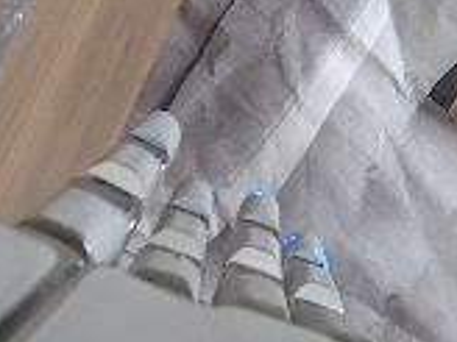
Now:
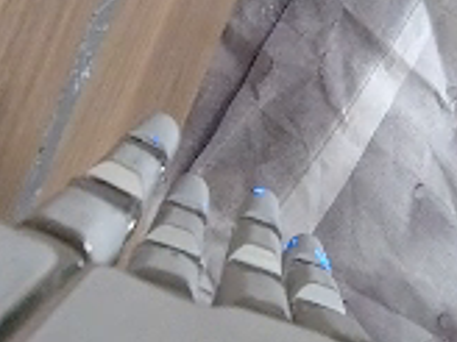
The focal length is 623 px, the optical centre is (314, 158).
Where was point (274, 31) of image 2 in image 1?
[232, 8]
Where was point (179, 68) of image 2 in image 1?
[131, 34]
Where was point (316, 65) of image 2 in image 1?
[273, 43]
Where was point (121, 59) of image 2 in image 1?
[61, 9]
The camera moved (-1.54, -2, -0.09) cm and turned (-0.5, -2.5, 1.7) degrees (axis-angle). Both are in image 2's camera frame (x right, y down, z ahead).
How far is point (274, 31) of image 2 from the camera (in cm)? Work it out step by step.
In image 1: (232, 8)
Lens distortion: small, but non-square pixels can throw off triangulation
Depth by eye ≈ 51.6 cm
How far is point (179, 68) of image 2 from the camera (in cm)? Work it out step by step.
In image 1: (131, 34)
Lens distortion: small, but non-square pixels can throw off triangulation
Depth by eye ≈ 41.6 cm
